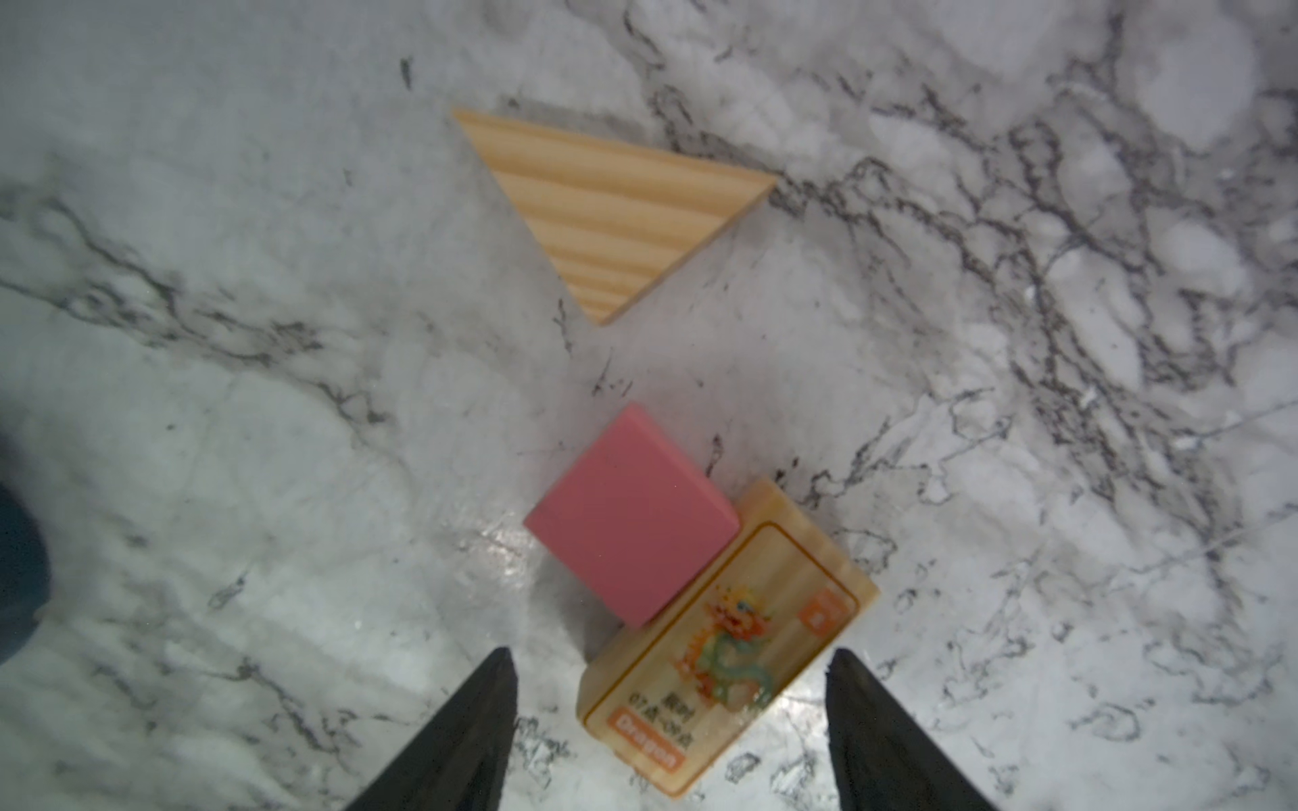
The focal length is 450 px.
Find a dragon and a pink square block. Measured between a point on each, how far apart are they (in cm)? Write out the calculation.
Dragon: pixel (732, 640), depth ≈ 8.9 cm
Pink square block: pixel (633, 519), depth ≈ 8.6 cm
Gap across the image ≈ 3.0 cm
Depth gap = 8.9 − 8.6 = 0.3 cm
Distance = √(gap across the image² + depth gap²) = √(3.0² + 0.3²) = 3.0 cm
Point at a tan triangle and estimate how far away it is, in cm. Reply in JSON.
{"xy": [619, 207], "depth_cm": 7.7}
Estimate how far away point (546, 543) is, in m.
0.087
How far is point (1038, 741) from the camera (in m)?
0.110
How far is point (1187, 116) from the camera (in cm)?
8.8
